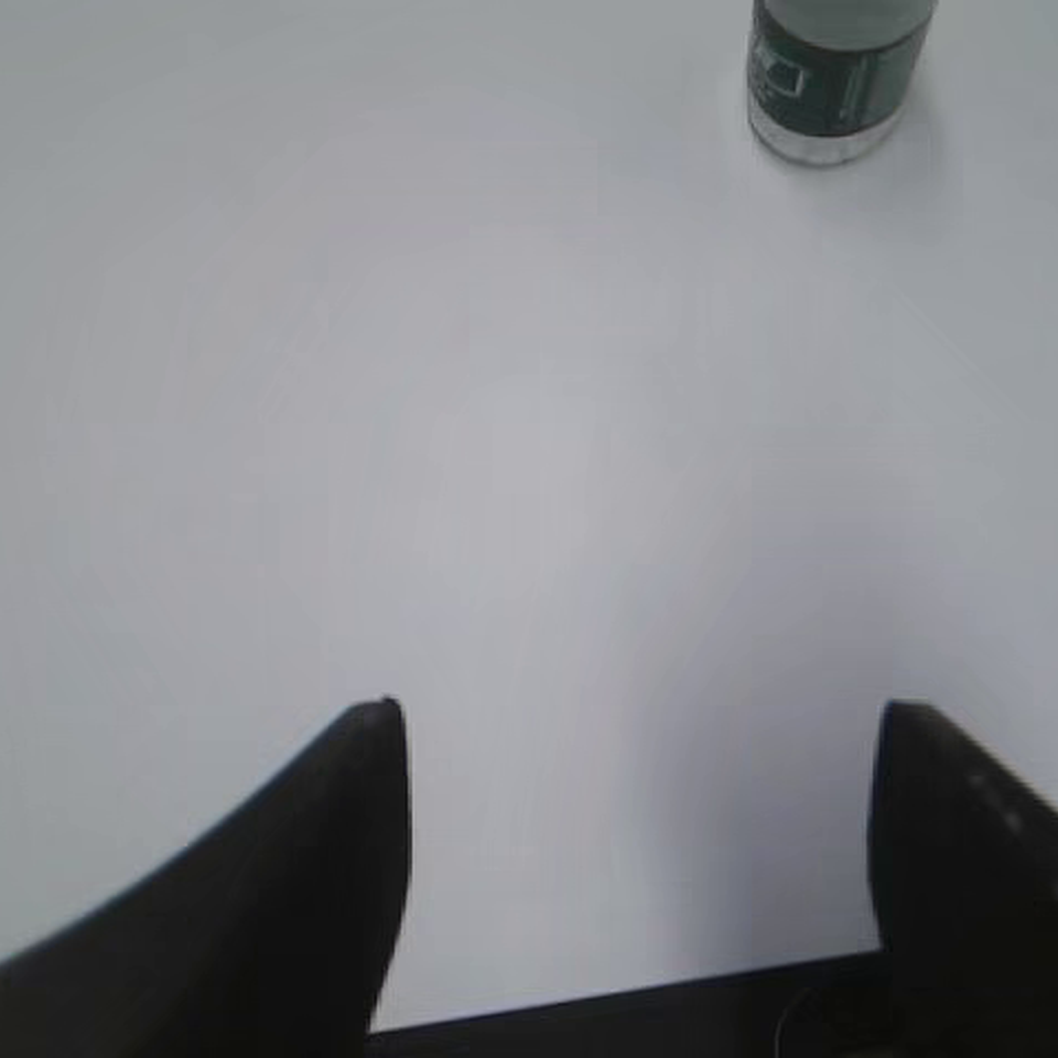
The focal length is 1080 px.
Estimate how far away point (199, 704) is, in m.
0.379
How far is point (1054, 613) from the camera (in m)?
0.365
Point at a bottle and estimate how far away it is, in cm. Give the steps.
Location: (827, 60)
Endpoints: (748, 82), (909, 82)
Size in pixels = 909 − 748 = 161 px
Physical size ≈ 5.4 cm
Depth = focal length × physical size ÷ size in pixels = 1080 × 5.4 ÷ 161 = 36.2 cm
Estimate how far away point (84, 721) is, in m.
0.380
